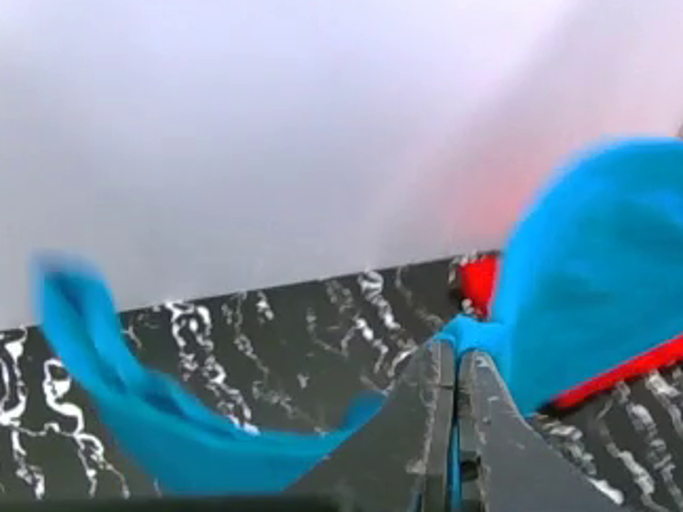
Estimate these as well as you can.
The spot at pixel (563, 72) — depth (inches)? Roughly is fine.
Roughly 34 in from the viewpoint.

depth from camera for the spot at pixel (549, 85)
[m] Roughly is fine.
About 0.87 m from the camera.

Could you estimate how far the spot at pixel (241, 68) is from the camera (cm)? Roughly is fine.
Maybe 71 cm.

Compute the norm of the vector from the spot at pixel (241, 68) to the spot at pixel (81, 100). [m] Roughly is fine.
Straight line: 0.13 m.

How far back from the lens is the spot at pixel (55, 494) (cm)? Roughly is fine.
Maybe 72 cm.

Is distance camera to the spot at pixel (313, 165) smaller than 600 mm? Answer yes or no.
No.

